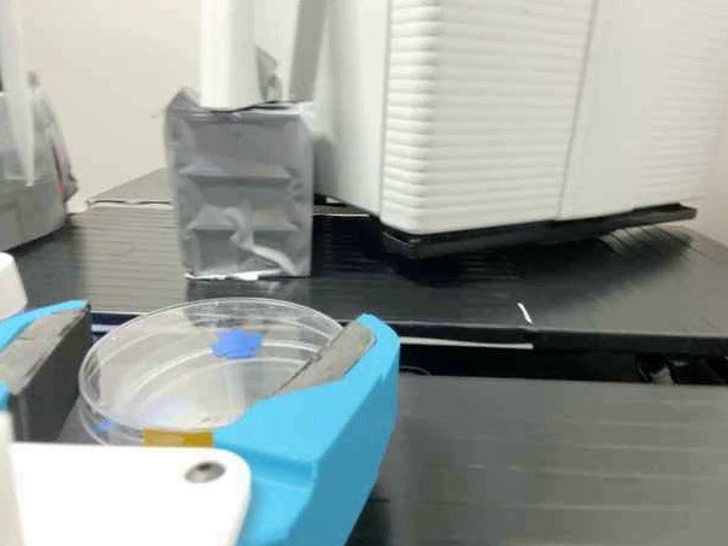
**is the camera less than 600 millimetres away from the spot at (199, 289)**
yep

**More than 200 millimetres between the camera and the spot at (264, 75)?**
yep

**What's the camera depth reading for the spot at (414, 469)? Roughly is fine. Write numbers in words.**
one hundred seventy-eight millimetres

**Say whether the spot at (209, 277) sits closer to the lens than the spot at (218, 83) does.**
nope

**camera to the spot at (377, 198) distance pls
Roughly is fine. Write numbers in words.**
three hundred sixty-two millimetres

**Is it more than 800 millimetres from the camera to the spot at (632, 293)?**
nope

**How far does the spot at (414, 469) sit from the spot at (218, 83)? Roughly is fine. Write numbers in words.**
two hundred forty-six millimetres

